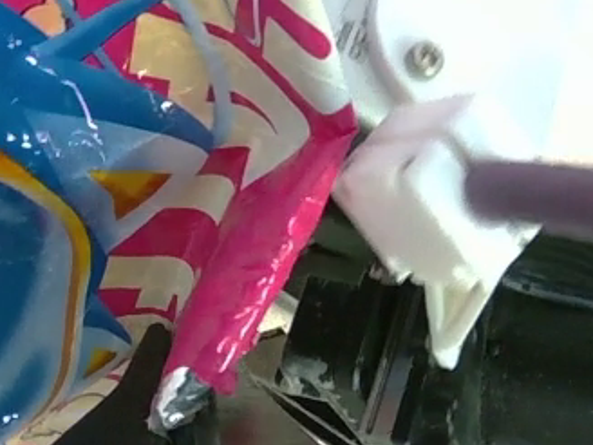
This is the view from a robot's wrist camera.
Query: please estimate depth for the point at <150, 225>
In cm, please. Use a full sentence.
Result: The camera is separated from the point at <150, 225> by 13.5 cm.
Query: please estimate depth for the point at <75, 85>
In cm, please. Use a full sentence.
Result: The camera is separated from the point at <75, 85> by 12.7 cm.
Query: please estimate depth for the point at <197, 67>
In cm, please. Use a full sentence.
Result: The camera is separated from the point at <197, 67> by 12.3 cm.
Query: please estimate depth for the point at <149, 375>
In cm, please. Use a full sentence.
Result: The camera is separated from the point at <149, 375> by 10.9 cm.
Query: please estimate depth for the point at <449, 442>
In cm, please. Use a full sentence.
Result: The camera is separated from the point at <449, 442> by 15.9 cm.
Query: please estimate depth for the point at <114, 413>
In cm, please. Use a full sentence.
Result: The camera is separated from the point at <114, 413> by 9.4 cm.
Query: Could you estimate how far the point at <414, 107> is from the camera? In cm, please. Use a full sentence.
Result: By my estimate, the point at <414, 107> is 11.1 cm from the camera.
